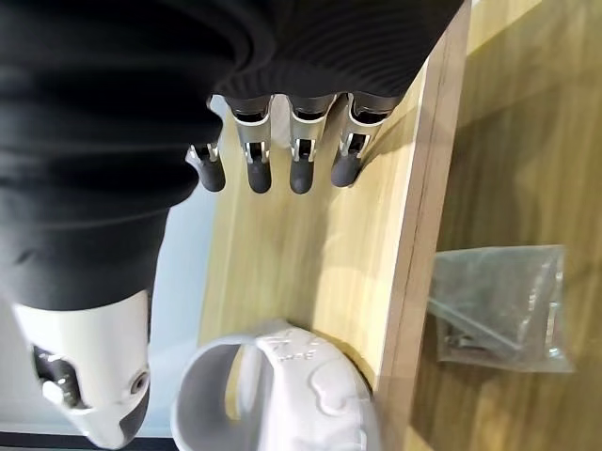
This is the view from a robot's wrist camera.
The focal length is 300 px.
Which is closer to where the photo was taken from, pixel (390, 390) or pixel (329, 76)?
pixel (329, 76)
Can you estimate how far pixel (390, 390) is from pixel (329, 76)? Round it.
roughly 11 centimetres
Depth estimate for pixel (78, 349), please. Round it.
roughly 6 centimetres
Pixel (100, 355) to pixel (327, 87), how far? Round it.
roughly 8 centimetres
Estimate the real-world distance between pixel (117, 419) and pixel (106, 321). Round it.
roughly 3 centimetres
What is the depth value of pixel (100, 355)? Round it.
roughly 7 centimetres
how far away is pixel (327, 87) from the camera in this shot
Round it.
roughly 8 centimetres
